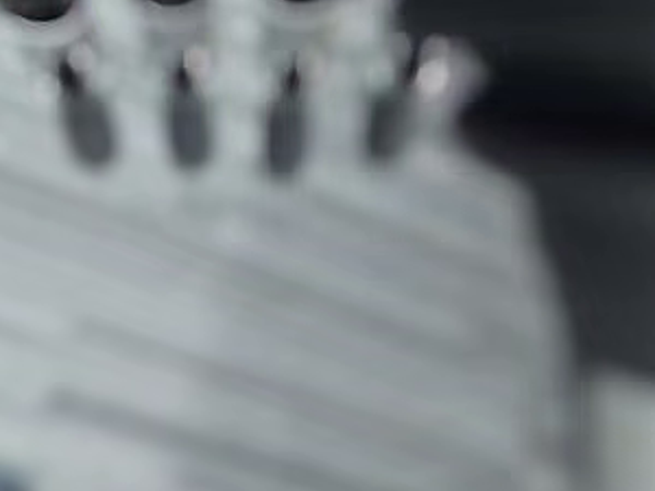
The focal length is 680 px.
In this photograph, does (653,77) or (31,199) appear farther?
(31,199)

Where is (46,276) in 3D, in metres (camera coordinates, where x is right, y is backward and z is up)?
(-0.225, -0.534, -0.023)

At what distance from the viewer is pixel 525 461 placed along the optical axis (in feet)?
2.517

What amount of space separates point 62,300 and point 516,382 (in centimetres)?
48.2

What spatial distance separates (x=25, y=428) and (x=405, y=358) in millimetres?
367

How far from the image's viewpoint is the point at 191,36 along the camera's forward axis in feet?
0.429

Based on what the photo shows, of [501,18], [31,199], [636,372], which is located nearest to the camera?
[501,18]

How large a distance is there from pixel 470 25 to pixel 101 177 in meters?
0.521

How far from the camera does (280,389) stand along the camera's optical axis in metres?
0.634

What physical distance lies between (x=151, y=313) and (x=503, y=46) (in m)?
0.532

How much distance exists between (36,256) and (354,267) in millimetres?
284

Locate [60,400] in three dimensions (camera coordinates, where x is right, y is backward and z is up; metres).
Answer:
(-0.225, -0.543, -0.128)

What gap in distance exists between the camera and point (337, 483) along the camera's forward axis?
26.39 inches

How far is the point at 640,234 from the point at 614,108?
1.6cm

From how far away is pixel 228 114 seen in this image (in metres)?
0.591

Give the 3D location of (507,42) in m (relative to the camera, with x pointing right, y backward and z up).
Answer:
(0.016, -0.072, 0.018)

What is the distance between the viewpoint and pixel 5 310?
52.1cm

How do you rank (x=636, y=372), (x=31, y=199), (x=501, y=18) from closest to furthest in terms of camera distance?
(x=501, y=18) < (x=636, y=372) < (x=31, y=199)

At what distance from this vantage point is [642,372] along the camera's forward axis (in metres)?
0.106

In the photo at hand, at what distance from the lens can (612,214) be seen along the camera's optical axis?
85mm

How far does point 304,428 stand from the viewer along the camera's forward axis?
64.8 centimetres

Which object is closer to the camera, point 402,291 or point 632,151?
point 632,151
